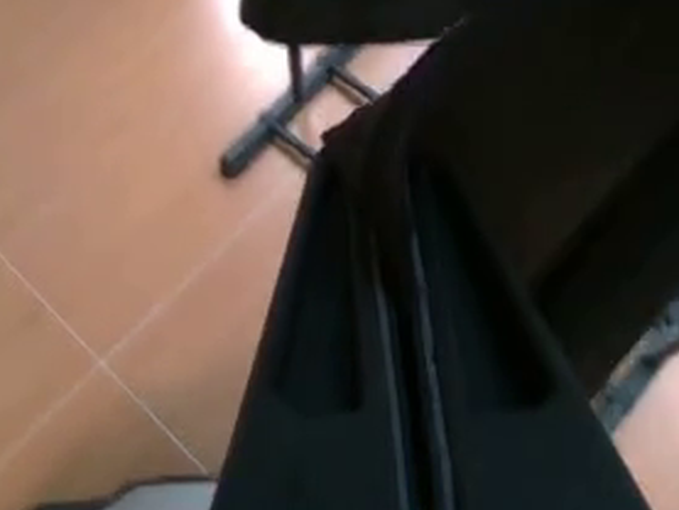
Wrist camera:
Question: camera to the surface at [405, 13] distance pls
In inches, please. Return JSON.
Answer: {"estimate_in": 26.5}

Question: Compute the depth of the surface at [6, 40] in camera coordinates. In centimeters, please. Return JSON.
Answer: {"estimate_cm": 151.4}

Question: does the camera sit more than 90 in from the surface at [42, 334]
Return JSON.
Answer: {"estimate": false}

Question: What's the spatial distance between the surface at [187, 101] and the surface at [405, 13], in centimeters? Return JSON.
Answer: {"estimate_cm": 86.1}

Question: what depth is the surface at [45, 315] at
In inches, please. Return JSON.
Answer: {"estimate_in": 52.5}

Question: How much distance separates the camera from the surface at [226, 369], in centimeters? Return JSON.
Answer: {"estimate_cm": 129.1}

